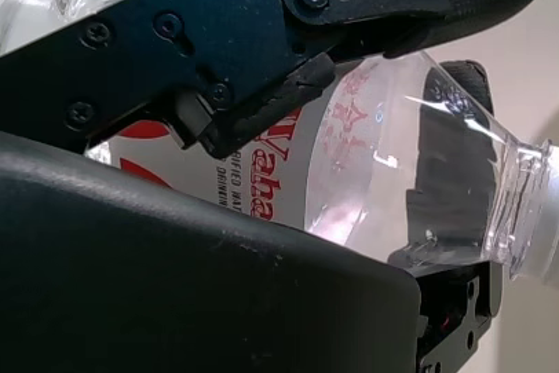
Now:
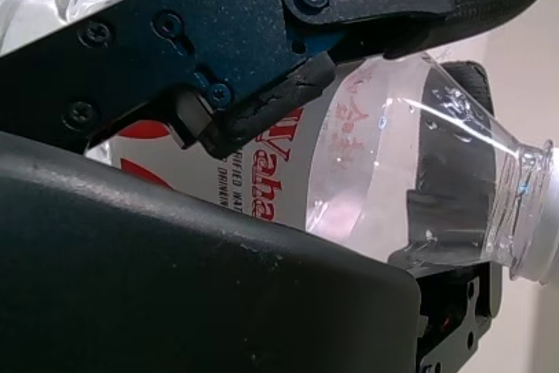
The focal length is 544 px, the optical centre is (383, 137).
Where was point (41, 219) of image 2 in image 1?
on the gripper
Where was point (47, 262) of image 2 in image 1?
on the gripper
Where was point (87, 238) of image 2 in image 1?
on the gripper
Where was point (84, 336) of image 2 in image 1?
on the gripper
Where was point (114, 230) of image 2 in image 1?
on the gripper
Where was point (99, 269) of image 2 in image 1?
on the gripper
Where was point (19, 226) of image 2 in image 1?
on the gripper
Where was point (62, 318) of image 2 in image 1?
on the gripper
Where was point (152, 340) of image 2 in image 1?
on the gripper
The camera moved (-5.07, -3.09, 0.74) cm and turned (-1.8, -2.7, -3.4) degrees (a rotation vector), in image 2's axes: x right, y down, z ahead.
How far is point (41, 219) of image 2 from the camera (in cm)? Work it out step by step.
Same point in image 1: it moves with the camera, so can't triangulate
Depth ≈ 4.9 cm
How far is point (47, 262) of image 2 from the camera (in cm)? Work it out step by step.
Same point in image 1: it moves with the camera, so can't triangulate
Depth ≈ 4.9 cm
